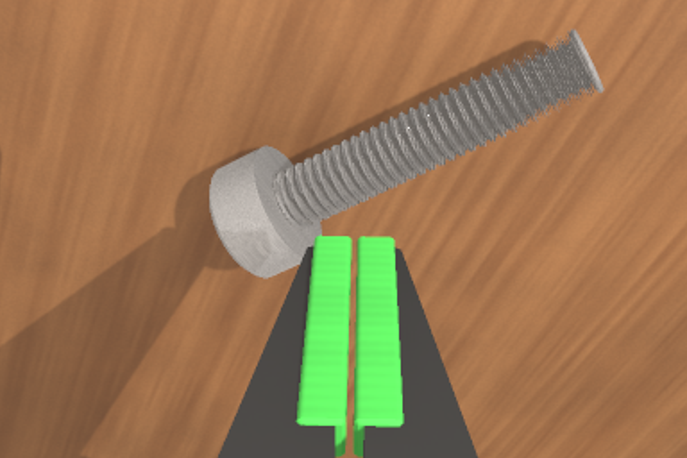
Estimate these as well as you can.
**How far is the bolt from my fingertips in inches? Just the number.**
2.1

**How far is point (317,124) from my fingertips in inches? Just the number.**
2.8

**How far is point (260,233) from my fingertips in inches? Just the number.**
2.1

